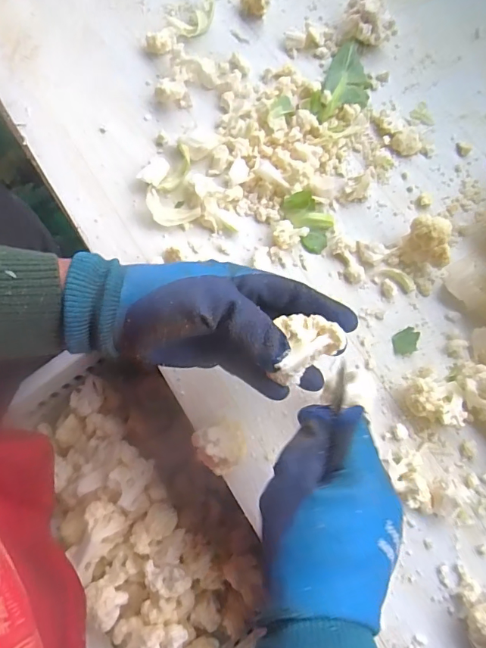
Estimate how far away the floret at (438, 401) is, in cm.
41.3
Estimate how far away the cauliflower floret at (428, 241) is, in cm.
45.7
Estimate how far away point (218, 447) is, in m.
0.376
